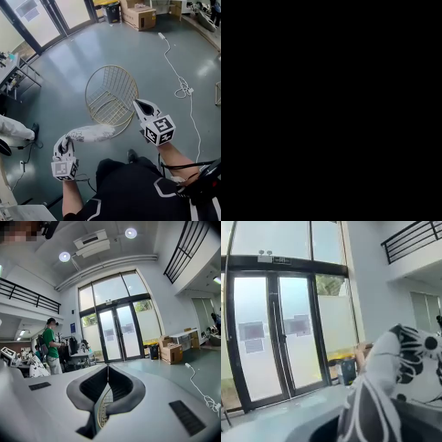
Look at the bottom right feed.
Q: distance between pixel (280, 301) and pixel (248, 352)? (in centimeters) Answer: around 103.4 centimeters
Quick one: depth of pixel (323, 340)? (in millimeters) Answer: around 2835 millimeters
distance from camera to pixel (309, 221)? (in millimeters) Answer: around 2913 millimeters
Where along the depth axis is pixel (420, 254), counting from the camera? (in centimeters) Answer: around 252.5 centimeters
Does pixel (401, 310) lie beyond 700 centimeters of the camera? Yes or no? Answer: no
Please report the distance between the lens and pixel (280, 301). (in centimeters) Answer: around 255.7 centimeters
